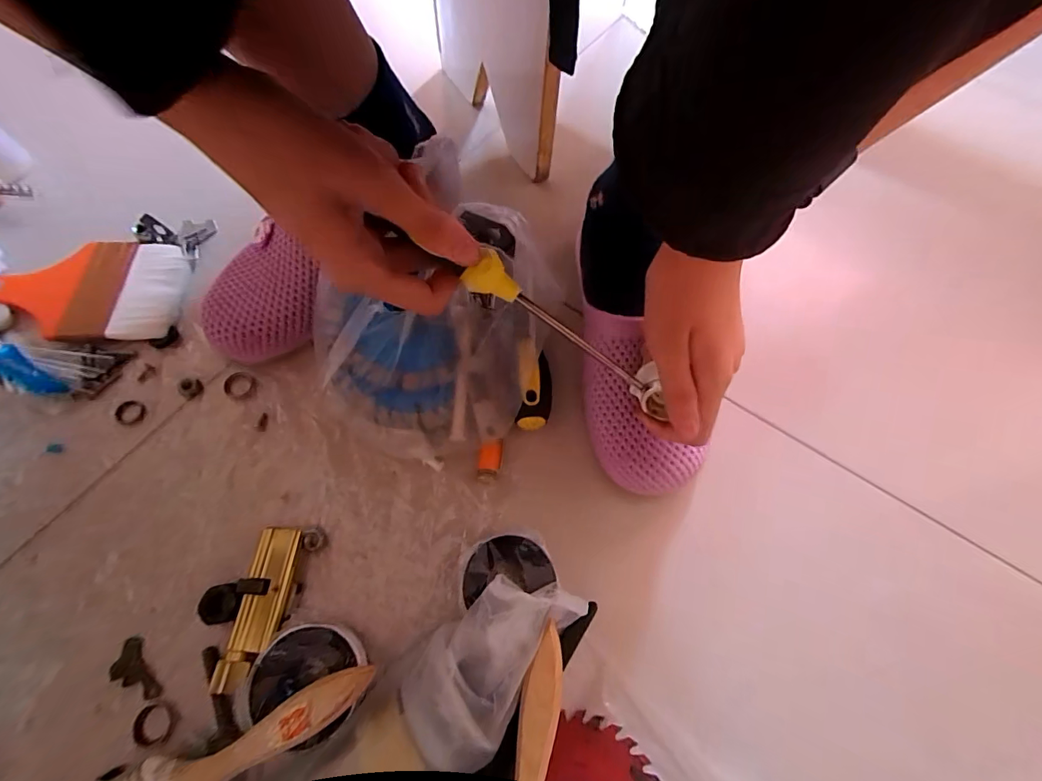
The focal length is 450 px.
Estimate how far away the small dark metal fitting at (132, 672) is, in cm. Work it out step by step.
Opposite edges: (126, 638), (151, 700)
Real span ≈ 3.9 cm
Span in the image = √((151 - 126)² + (700 - 638)²) = 67 px
Distance = focal length × real span / span in the image = 450 × 3.9 / 67 = 26.2 cm
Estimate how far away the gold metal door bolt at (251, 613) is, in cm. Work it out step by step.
Opposite edges: (290, 527), (232, 694)
Real span ≈ 10.8 cm
Span in the image = √((290 - 232)² + (694 - 527)²) = 177 px
Distance = focal length × real span / span in the image = 450 × 10.8 / 177 = 27.5 cm
